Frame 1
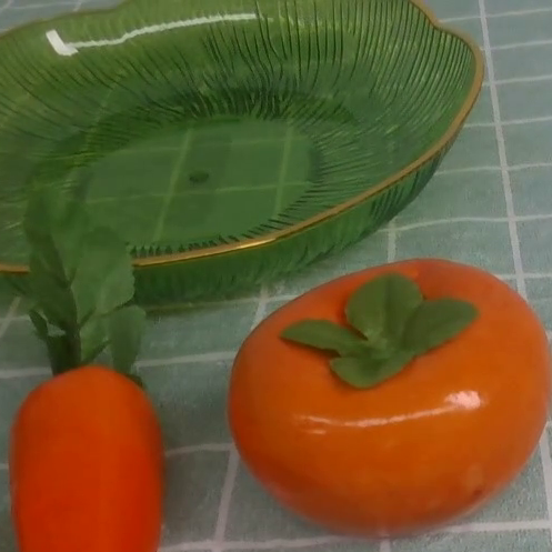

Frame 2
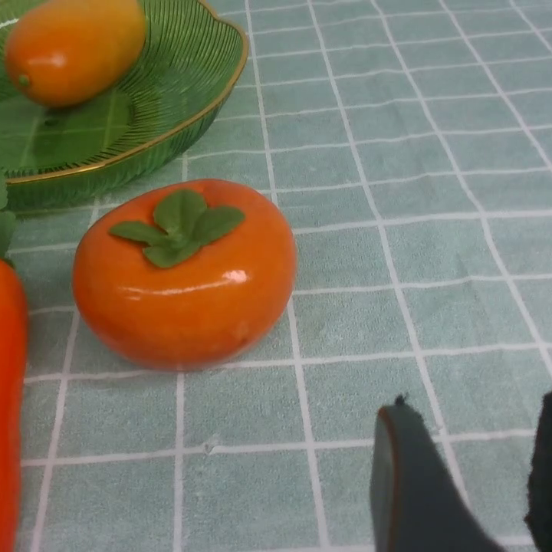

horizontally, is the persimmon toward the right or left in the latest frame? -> left
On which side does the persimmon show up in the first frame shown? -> right
